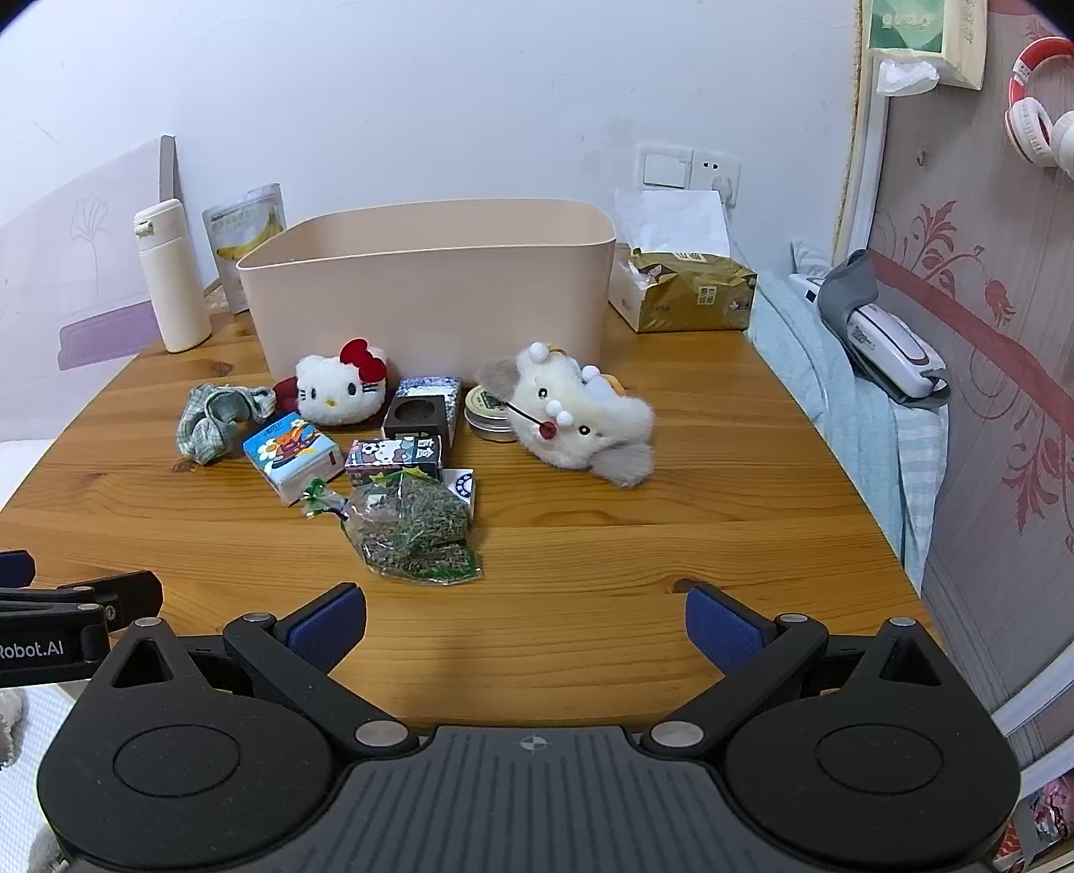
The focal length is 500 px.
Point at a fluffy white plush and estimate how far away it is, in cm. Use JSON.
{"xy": [568, 420], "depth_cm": 28.2}
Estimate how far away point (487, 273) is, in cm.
30.4
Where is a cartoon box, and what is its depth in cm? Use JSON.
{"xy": [293, 452], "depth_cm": 28.7}
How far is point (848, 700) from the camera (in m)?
0.06
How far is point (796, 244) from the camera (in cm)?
73.2
